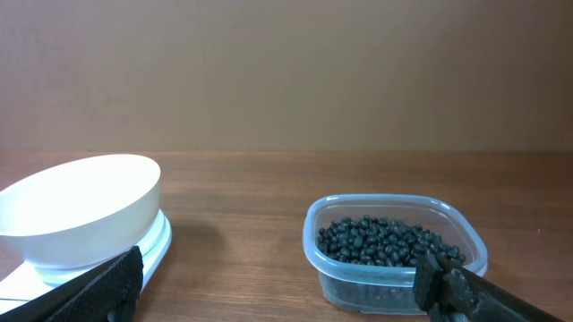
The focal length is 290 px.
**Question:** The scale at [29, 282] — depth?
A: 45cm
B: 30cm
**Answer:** B

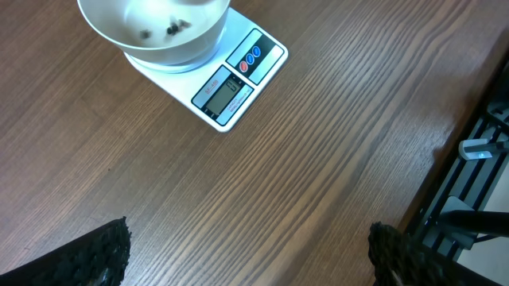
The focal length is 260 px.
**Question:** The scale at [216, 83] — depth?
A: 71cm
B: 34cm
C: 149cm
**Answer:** B

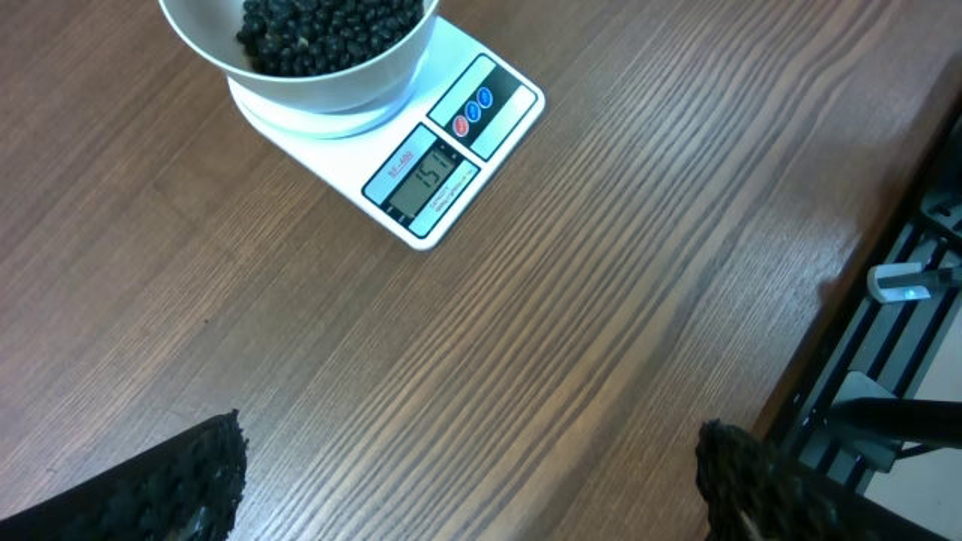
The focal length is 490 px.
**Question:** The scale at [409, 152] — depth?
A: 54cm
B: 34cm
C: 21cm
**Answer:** B

